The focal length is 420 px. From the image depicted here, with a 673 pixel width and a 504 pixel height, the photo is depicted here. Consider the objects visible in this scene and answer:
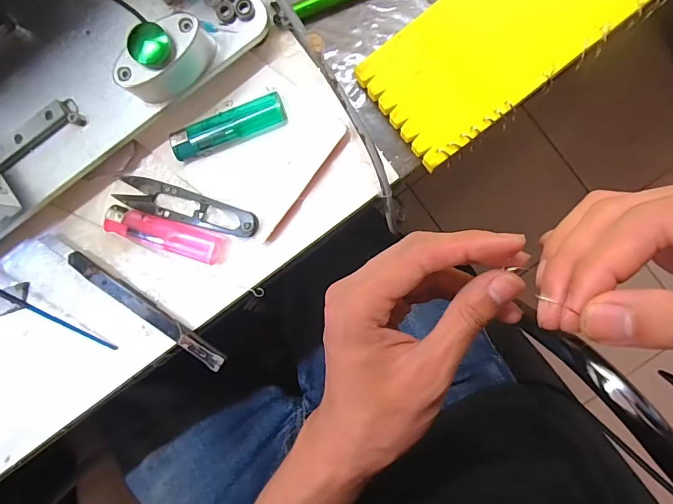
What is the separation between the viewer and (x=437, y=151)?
0.252 m

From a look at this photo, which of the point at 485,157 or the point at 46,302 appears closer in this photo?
the point at 46,302

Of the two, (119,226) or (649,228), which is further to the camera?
(119,226)

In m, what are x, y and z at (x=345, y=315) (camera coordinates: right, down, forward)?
(0.004, 0.028, 0.184)

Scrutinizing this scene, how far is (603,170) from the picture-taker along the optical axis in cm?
99.3

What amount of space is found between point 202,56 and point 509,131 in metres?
0.829

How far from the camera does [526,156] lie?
3.049 feet

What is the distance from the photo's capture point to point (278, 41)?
0.280 m

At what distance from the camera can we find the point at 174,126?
0.931 ft

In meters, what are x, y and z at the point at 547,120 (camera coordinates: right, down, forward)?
(0.541, -0.337, 1.034)

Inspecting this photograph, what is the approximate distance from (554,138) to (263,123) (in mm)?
999

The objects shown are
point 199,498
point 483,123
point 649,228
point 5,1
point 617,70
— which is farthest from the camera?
point 617,70

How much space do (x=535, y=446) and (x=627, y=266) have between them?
300mm

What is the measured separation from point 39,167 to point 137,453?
29.9cm

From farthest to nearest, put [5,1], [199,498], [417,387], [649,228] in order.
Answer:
[199,498], [5,1], [417,387], [649,228]

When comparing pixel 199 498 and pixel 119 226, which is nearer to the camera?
pixel 119 226

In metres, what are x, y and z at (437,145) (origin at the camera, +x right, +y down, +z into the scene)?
(0.063, -0.065, 0.252)

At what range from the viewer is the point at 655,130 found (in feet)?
2.915

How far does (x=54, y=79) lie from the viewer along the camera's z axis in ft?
0.914

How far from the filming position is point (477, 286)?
18.6 cm

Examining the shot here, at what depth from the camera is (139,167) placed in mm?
294

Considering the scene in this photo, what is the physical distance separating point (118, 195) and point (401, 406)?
23.4 cm

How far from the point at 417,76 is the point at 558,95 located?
0.933 m
